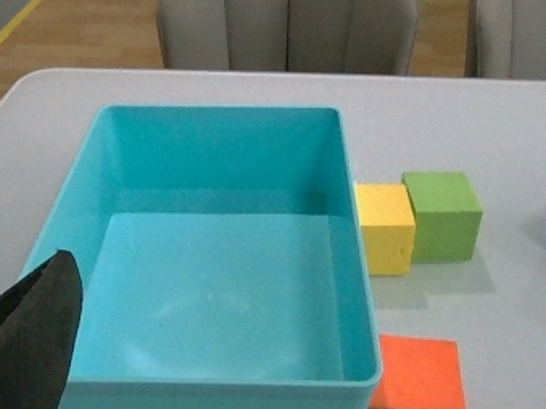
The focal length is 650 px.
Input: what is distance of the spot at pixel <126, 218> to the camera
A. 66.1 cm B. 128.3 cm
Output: A
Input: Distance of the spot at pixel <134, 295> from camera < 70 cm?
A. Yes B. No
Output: A
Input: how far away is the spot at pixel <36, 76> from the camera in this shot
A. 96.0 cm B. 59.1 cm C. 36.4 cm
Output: A
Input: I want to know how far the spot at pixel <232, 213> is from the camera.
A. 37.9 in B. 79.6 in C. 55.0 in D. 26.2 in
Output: D
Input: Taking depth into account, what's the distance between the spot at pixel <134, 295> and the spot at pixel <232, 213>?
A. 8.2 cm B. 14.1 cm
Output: B
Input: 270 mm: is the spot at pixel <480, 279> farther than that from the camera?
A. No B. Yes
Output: B
